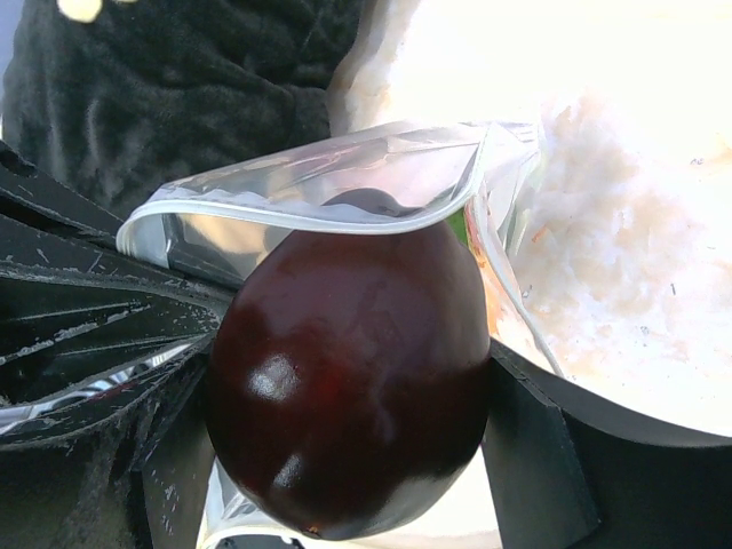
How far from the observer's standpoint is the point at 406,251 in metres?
0.105

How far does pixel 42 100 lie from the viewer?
364mm

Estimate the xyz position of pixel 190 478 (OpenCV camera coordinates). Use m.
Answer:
(-0.041, 0.047, 0.105)

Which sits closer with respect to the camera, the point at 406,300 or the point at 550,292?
the point at 406,300

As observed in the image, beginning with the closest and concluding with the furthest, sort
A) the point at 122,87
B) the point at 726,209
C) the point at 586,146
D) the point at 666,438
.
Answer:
1. the point at 666,438
2. the point at 726,209
3. the point at 586,146
4. the point at 122,87

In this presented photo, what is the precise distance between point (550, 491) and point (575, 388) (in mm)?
23

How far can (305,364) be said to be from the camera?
0.308 feet

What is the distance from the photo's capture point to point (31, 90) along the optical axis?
0.369 m

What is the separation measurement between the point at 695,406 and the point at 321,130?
34.5 centimetres

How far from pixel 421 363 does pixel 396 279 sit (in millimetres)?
19

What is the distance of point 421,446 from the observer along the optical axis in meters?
0.098

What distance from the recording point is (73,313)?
0.131 m

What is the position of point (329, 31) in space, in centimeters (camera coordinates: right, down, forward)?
(-3.1, -21.3, 38.4)

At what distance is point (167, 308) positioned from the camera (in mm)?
139

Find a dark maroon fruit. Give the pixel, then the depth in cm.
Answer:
[349, 390], 9.3 cm

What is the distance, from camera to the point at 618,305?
0.300m

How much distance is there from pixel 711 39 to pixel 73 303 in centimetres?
38.0

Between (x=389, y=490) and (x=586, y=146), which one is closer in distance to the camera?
(x=389, y=490)

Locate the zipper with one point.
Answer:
[287, 213]
